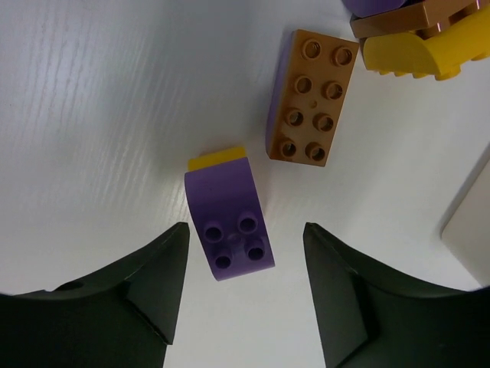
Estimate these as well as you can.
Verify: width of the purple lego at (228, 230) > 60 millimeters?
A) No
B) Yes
A
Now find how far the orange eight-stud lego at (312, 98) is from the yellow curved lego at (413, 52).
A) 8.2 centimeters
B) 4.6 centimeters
B
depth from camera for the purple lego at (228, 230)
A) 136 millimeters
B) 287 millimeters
A
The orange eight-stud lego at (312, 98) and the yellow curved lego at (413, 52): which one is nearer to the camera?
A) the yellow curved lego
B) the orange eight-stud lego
A
